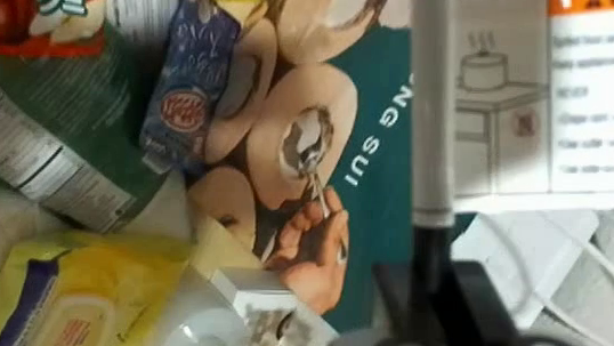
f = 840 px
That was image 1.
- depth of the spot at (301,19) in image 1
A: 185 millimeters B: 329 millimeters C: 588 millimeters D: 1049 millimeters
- C: 588 millimeters
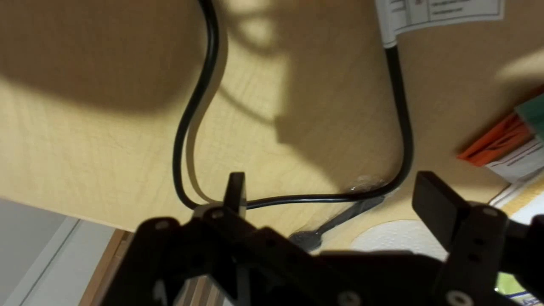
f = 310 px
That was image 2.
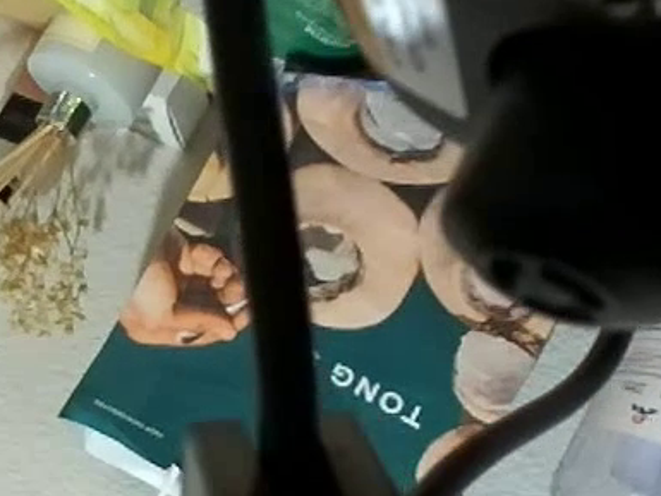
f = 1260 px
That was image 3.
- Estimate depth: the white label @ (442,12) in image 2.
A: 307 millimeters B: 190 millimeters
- B: 190 millimeters
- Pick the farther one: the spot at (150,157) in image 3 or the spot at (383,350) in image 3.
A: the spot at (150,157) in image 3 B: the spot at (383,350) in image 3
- A: the spot at (150,157) in image 3
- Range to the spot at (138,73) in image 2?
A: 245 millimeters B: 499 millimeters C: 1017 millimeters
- A: 245 millimeters
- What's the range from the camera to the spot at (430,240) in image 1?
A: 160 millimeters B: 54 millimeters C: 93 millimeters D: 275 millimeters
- A: 160 millimeters
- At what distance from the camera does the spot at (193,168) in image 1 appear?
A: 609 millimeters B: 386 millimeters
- A: 609 millimeters
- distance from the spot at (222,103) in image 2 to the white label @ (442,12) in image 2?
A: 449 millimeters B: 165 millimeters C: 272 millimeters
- B: 165 millimeters
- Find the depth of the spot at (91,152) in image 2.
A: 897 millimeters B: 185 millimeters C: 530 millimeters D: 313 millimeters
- D: 313 millimeters
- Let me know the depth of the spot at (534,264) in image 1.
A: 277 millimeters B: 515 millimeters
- B: 515 millimeters
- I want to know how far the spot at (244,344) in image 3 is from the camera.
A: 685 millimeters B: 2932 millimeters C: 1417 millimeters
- A: 685 millimeters
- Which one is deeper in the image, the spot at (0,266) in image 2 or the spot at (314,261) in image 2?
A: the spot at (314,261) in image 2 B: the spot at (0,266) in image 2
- B: the spot at (0,266) in image 2
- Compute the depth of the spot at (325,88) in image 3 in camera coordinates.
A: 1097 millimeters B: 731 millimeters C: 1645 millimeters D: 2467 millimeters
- B: 731 millimeters
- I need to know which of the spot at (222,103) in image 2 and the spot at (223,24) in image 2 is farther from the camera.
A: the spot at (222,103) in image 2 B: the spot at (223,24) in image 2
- A: the spot at (222,103) in image 2
